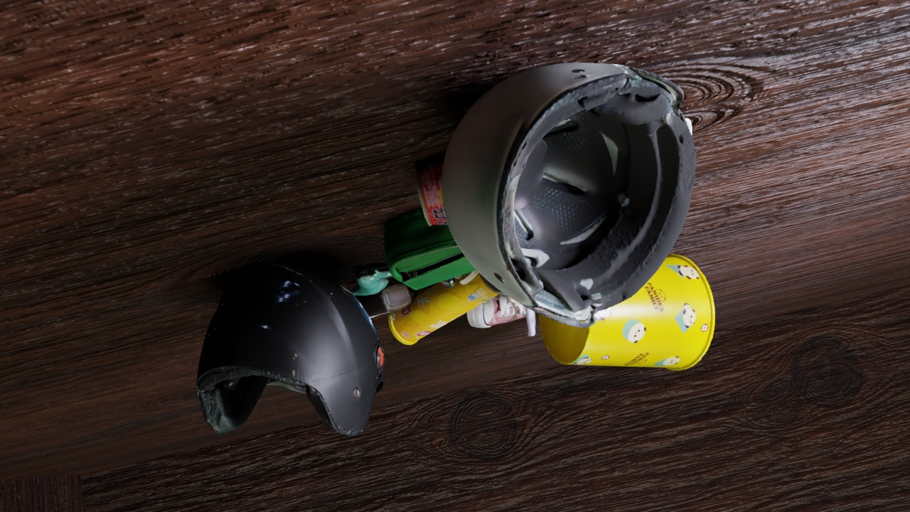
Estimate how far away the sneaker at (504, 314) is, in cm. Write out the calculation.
Opposite edges: (466, 313), (536, 324)
Physical size parallel to the image plane ≈ 12.9 cm
Size in the image = √((536 - 466)² + (324 - 313)²) = 71 px
Focal length ≈ 650 px
Distance from the camera = focal length · physical size / size in the image = 650 · 12.9 / 71 = 118.1 cm
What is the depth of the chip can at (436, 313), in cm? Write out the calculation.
Opposite edges: (391, 332), (483, 278)
Physical size parallel to the image plane ≈ 17.7 cm
Size in the image = √((483 - 391)² + (332 - 278)²) = 107 px
Distance from the camera = focal length · physical size / size in the image = 650 · 17.7 / 107 = 107.5 cm
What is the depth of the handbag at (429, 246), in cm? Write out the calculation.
Opposite edges: (386, 261), (452, 237)
Physical size parallel to the image plane ≈ 9.1 cm
Size in the image = √((452 - 386)² + (261 - 237)²) = 70 px
Distance from the camera = focal length · physical size / size in the image = 650 · 9.1 / 70 = 84.5 cm
